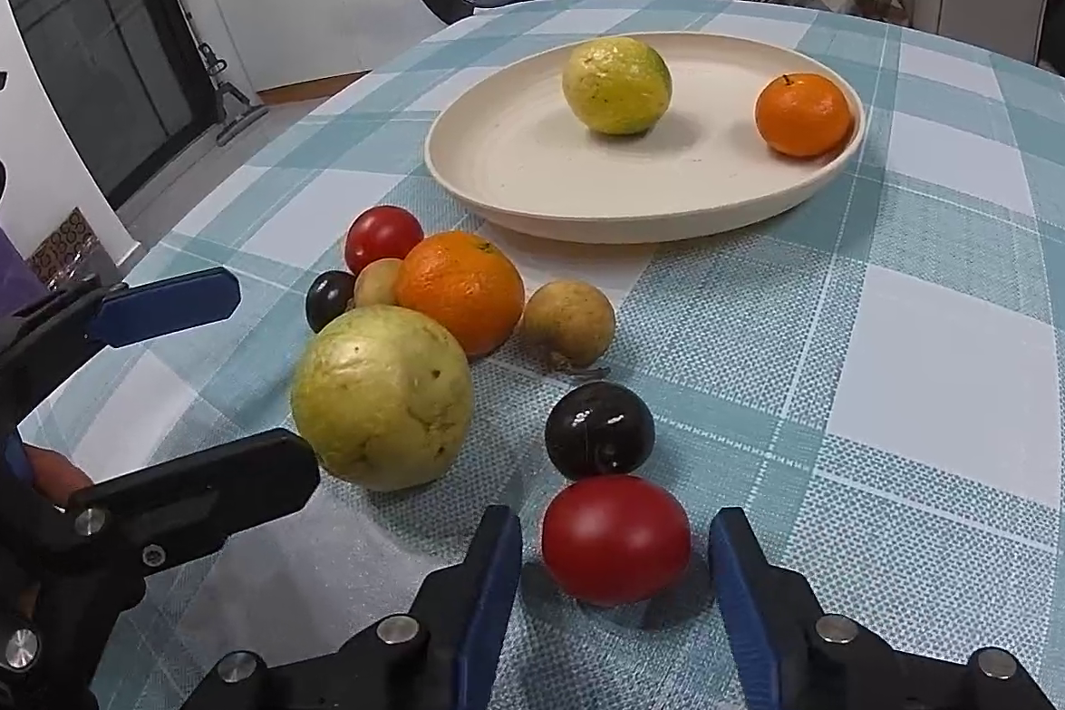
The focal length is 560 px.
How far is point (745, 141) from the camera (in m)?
0.229
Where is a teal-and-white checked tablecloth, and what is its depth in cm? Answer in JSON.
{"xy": [994, 398], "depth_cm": 14.1}
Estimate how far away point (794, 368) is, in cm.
15.8
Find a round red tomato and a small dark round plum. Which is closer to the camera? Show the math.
Round red tomato: at (615, 549), depth ~ 10.6 cm
Small dark round plum: at (600, 432), depth ~ 12.8 cm
Compare the depths: 10.6 < 12.8
Closer: round red tomato
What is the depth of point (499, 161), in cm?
24.4
